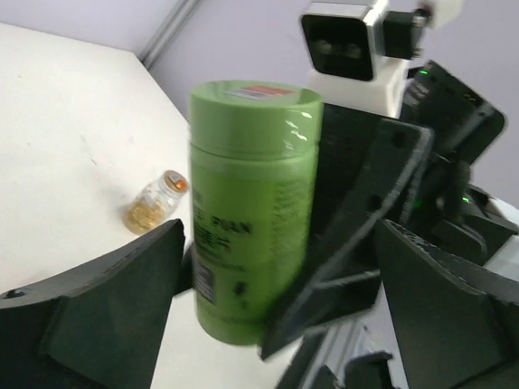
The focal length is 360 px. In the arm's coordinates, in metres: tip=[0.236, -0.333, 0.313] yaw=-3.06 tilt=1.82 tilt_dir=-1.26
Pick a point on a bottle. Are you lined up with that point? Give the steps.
Bottle: pixel (253, 208)
Spot straight below the gripper: (278, 227)
Error right in the image ≈ -0.022 m
Error up in the image ≈ -0.020 m, after correcting for the viewing angle (in raw pixels, the point is above the landing spot)
Image right, in the arm's axes = (cos(yaw), sin(yaw)) = (cos(-3.06), sin(-3.06)) = (-0.997, -0.082)
Image up, in the arm's axes = (-sin(yaw), cos(yaw)) = (0.082, -0.997)
Move = error right * image right + error up * image up = -0.022 * (-0.997, -0.082) + (-0.020) * (0.082, -0.997) = (0.020, 0.022) m
Goal = tip + move = (0.236, -0.333) + (0.020, 0.022) = (0.256, -0.311) m
Distance to move = sqrt(0.020^2 + 0.022^2) = 0.030 m
Lined up (within 0.02 m)? 0.030 >= 0.02, so no
